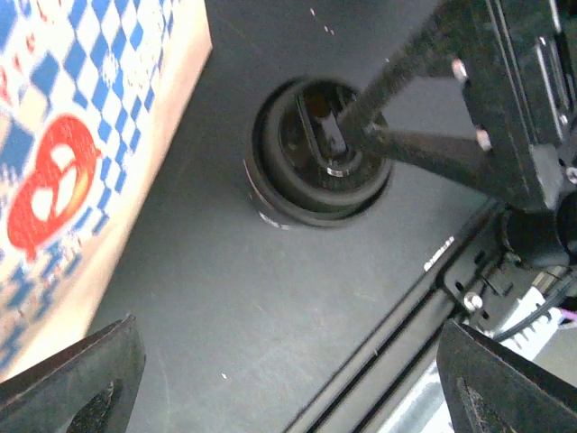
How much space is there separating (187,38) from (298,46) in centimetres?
12.4

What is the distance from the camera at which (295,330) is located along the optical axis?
291mm

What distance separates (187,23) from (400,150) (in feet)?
0.593

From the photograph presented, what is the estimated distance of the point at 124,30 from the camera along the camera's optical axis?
0.141 m

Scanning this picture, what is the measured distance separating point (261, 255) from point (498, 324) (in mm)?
227

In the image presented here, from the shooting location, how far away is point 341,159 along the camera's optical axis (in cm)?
18.6

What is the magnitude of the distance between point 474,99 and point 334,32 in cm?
28.6

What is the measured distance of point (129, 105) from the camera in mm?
164

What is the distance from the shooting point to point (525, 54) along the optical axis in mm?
80

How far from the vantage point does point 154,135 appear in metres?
0.223

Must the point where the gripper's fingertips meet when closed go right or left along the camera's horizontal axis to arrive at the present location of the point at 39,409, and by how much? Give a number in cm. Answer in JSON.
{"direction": "left", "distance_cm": 4.2}

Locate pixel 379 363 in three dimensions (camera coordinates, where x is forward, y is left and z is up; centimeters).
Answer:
(30.0, -7.7, -12.4)

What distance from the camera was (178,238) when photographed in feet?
0.929

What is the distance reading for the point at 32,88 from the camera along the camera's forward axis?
100mm

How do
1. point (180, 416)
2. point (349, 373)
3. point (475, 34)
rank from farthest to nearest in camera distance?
point (349, 373), point (180, 416), point (475, 34)

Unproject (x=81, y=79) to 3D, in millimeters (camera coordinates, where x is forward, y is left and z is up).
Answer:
(121, 72, 48)

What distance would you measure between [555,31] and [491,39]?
0.013 meters

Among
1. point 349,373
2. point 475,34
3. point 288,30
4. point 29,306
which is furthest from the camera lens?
point 288,30

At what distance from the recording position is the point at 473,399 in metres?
0.081

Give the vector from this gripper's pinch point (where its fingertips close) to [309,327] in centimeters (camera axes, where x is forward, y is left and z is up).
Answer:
(19.8, -1.6, -5.7)

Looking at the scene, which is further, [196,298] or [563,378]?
[563,378]

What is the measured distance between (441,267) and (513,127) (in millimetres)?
259

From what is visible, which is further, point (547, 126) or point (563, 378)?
point (563, 378)

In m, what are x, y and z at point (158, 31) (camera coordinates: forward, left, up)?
(0.177, 0.066, 0.095)

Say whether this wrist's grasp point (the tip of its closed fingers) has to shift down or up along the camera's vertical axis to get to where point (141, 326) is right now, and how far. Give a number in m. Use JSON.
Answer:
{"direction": "down", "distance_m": 0.049}

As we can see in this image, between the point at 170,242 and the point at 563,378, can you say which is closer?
the point at 170,242

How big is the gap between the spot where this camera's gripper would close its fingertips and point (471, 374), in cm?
4.4
